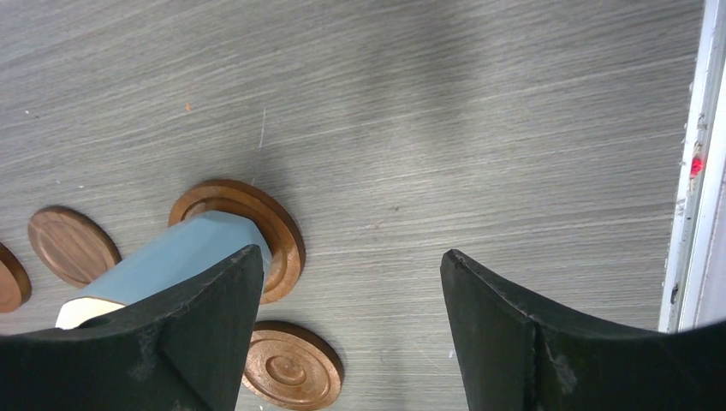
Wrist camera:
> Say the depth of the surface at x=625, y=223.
223 millimetres
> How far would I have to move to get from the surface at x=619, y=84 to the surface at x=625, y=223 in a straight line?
85 millimetres
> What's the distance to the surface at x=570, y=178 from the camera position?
217 millimetres
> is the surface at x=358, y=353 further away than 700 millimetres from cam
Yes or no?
no
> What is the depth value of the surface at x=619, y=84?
190 millimetres
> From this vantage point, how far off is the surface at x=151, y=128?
261 millimetres
